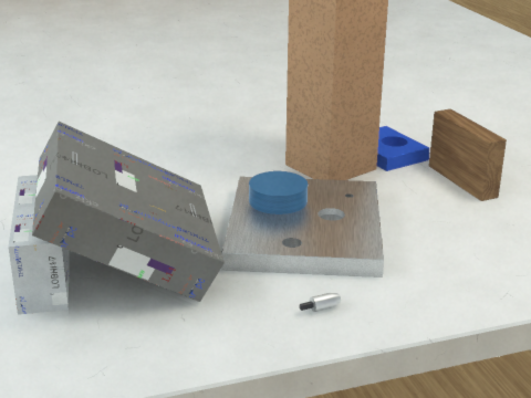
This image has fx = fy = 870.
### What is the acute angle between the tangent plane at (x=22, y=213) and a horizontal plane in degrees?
about 0 degrees

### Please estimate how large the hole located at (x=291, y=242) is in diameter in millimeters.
about 17mm

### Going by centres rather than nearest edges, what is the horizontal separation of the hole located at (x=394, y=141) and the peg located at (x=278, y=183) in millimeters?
about 201mm

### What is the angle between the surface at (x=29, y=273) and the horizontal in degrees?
about 90 degrees

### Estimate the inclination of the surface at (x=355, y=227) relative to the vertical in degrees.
about 90 degrees

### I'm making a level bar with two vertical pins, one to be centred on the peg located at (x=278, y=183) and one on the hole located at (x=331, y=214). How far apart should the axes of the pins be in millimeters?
about 55mm

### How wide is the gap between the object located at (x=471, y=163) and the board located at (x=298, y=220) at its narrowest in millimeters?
about 90mm

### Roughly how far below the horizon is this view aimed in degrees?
about 26 degrees

